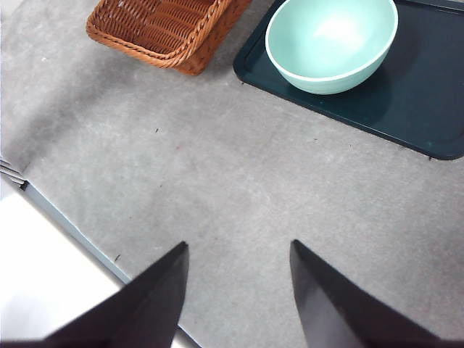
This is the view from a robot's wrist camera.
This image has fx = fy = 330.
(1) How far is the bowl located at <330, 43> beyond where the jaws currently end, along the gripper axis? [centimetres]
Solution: 28.5cm in the pointing direction.
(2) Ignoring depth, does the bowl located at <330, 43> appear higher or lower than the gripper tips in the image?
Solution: The bowl located at <330, 43> is higher in the image.
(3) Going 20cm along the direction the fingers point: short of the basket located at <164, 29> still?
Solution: Yes.
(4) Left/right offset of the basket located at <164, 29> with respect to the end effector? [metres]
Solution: 0.103m to the left, more or less.
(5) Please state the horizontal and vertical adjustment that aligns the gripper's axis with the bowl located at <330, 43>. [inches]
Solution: In the end effector's frame, pointing the fingers straight at the bowl located at <330, 43> calls for a shift of 4.0in to the right and 2.9in up.
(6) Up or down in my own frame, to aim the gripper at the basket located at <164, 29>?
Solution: For pointing at the basket located at <164, 29>, the required vertical shift in the gripper frame is up.
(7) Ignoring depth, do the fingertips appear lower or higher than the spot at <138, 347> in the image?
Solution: In the image, the fingertips appear higher than the spot at <138, 347>.
